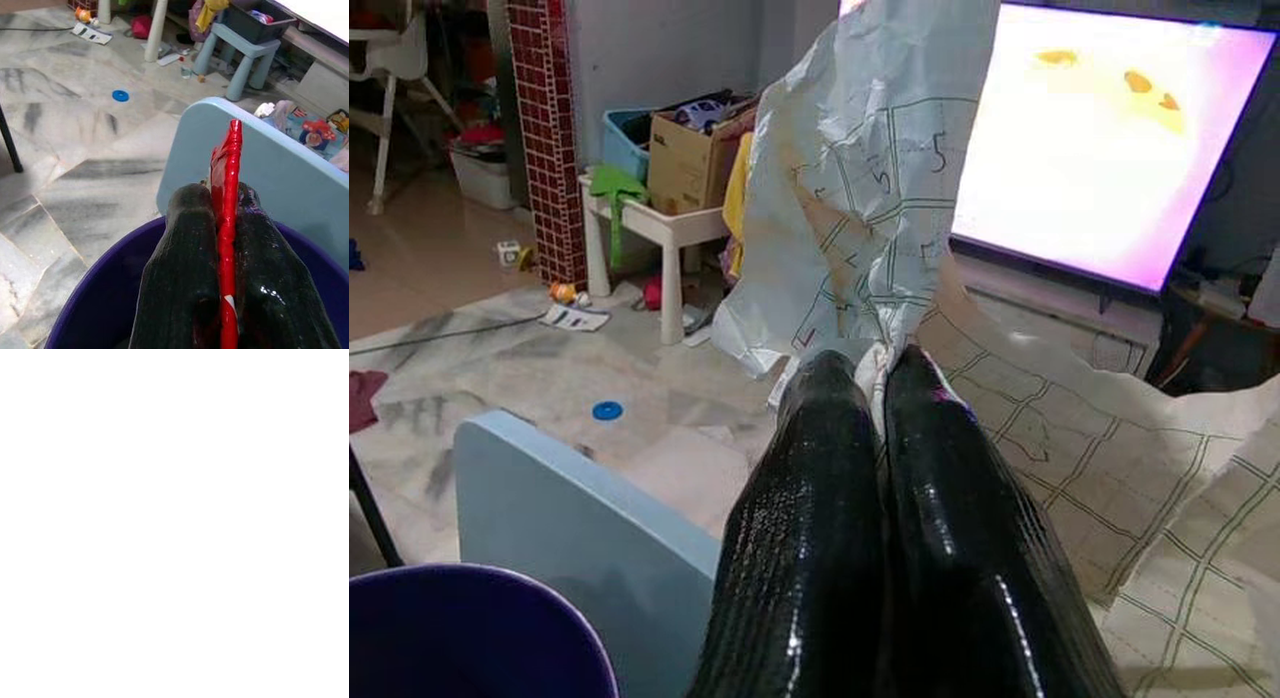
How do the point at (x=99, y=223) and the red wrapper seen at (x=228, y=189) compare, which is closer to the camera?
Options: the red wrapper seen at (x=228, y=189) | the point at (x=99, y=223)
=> the red wrapper seen at (x=228, y=189)
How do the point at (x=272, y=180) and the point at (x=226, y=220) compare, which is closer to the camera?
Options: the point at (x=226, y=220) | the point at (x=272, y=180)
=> the point at (x=226, y=220)
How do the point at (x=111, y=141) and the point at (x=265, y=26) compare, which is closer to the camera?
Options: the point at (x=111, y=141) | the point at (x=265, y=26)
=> the point at (x=111, y=141)
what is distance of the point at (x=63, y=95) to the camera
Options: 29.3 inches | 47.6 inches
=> 47.6 inches
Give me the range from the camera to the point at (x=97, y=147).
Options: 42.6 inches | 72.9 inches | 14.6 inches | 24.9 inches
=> 42.6 inches
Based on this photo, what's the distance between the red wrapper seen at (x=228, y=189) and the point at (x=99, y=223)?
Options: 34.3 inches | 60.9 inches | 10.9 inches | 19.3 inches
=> 34.3 inches
